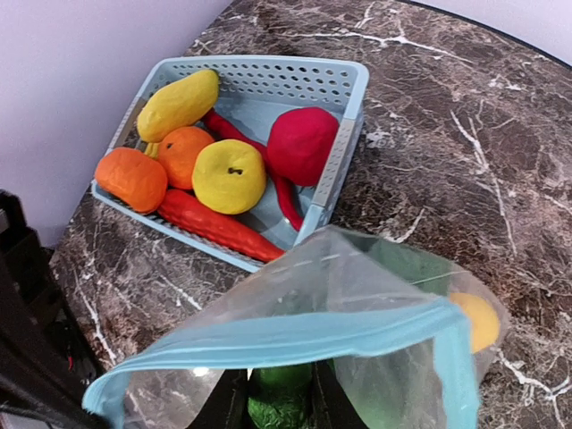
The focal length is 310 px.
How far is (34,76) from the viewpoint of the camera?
34.7cm

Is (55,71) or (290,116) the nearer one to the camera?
(290,116)

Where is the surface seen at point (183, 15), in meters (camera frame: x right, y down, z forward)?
(-0.182, -0.386, 0.487)

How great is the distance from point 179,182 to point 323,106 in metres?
0.19

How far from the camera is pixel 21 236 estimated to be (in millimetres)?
111

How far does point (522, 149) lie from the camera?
0.25 metres

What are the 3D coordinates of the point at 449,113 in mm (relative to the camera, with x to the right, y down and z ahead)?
(191, -113, 293)

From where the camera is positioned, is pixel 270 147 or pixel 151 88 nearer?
pixel 270 147

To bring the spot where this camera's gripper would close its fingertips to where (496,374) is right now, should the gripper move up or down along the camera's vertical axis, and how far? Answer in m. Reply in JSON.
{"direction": "down", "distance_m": 0.095}

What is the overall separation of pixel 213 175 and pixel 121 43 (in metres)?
0.38

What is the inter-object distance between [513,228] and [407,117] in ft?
0.54

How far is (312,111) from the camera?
278mm

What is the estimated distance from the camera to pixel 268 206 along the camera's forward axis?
0.33 metres

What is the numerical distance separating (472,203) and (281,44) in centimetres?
34.2

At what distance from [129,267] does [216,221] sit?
178mm

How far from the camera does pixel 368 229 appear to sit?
293mm

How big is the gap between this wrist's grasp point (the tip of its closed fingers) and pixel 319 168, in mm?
204

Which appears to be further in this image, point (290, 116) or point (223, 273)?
point (223, 273)

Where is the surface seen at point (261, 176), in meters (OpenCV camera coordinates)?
(-0.016, -0.038, 0.299)

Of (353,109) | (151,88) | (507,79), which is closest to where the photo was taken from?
(353,109)

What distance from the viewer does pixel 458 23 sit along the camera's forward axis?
0.32 metres

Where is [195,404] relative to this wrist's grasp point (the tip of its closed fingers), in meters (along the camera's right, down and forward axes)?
(-0.096, 0.167, 0.205)

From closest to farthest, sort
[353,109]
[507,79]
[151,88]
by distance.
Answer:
[353,109]
[507,79]
[151,88]

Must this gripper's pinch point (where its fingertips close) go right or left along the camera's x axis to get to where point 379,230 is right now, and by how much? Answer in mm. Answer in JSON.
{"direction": "right", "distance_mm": 99}

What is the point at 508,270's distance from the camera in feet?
0.76

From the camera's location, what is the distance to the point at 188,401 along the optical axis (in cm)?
30.3

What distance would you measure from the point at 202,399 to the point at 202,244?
0.19 metres
